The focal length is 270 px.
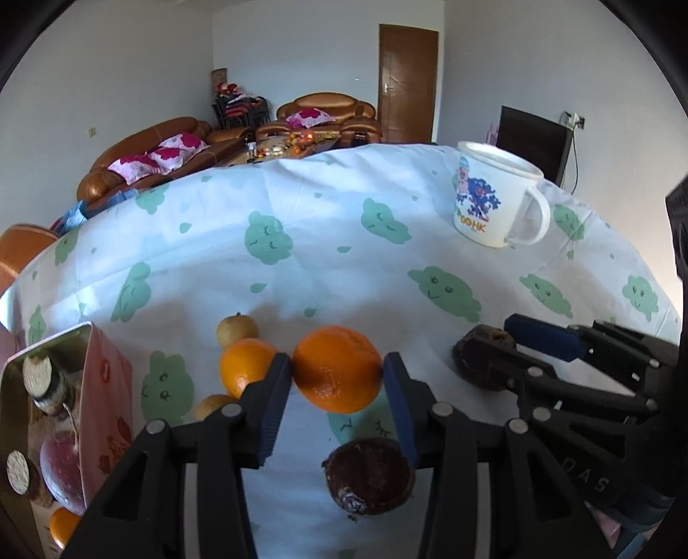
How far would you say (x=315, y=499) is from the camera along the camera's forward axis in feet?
0.32

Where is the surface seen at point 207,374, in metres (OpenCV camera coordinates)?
(-0.082, 0.051, 0.147)

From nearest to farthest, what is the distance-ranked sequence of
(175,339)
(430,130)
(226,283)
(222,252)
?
(175,339) < (226,283) < (222,252) < (430,130)

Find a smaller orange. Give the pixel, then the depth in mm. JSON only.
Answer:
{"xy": [245, 366], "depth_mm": 121}

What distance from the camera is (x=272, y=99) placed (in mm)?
3134

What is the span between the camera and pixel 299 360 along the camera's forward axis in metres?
0.12

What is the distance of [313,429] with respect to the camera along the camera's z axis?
0.13 m

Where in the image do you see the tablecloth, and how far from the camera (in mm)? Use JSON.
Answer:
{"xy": [335, 241], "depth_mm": 248}

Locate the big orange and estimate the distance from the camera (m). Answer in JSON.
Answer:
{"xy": [337, 370], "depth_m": 0.110}

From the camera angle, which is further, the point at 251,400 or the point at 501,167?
the point at 501,167

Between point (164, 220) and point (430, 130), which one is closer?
point (164, 220)

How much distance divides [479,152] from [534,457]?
0.28 meters

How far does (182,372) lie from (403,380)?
0.455ft

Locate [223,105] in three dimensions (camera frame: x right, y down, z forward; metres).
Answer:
(-1.633, -2.735, 2.808)

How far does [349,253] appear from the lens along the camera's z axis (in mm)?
234

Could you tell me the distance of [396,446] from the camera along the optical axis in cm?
10.3

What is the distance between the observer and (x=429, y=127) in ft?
10.99

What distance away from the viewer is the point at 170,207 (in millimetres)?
223

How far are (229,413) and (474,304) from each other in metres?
0.19

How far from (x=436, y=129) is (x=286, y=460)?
4513 mm
